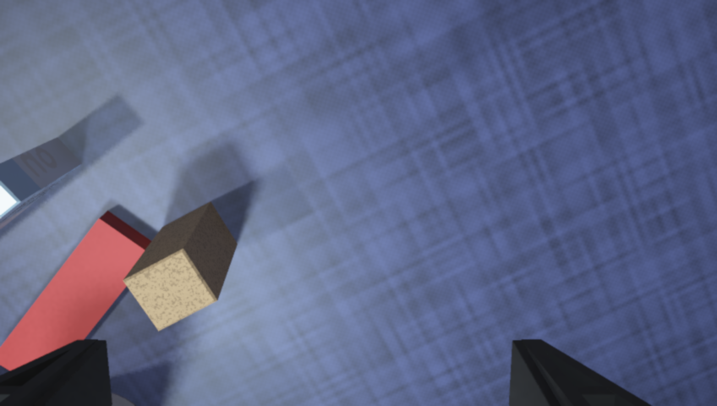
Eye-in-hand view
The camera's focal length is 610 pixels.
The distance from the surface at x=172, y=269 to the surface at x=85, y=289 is 0.075 meters.
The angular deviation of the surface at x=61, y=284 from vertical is 90°.
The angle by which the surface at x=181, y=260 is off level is 1°.
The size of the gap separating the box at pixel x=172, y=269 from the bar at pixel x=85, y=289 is 0.007 meters.
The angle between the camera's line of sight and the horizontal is 73°.
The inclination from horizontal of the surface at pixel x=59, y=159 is 90°.
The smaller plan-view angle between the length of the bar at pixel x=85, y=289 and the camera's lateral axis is 50°.
